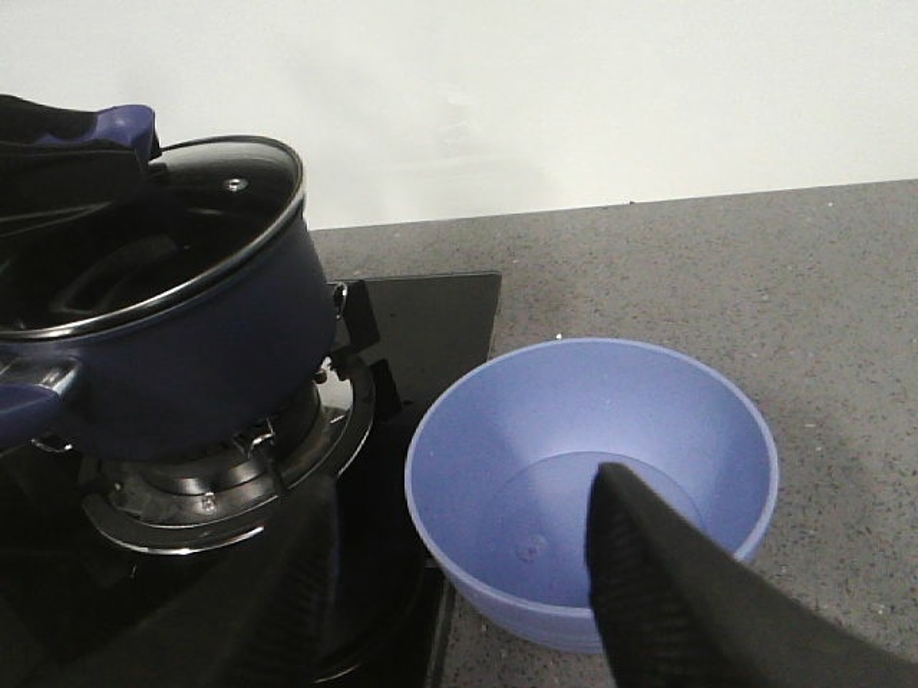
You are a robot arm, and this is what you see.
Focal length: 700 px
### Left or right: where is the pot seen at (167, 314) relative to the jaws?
The answer is left.

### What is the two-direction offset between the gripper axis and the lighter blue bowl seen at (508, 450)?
To center the lighter blue bowl seen at (508, 450) on the tool axis, the gripper moves 2.5 centimetres right and 11.4 centimetres down.

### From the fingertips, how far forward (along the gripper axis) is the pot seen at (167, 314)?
About 18.0 centimetres.

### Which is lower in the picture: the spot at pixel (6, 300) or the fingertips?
In the picture, the fingertips appear lower than the spot at pixel (6, 300).

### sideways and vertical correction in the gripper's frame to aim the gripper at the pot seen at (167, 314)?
The alignment correction needed for the pot seen at (167, 314) in gripper coordinates is 12.2 centimetres left and 2.7 centimetres down.

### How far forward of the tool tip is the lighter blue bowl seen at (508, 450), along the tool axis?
The lighter blue bowl seen at (508, 450) is 21.7 centimetres ahead.

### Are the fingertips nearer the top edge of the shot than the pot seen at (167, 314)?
No.

